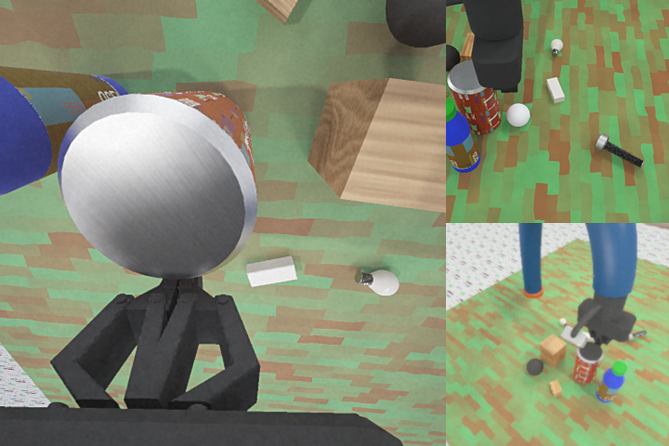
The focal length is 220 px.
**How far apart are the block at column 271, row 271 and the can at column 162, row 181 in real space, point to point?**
0.179 metres.

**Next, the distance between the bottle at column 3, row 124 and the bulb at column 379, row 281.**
0.277 metres.

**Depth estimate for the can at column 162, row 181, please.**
0.066 metres.

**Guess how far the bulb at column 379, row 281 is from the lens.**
0.212 metres.

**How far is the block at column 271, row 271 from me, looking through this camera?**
0.221 metres.

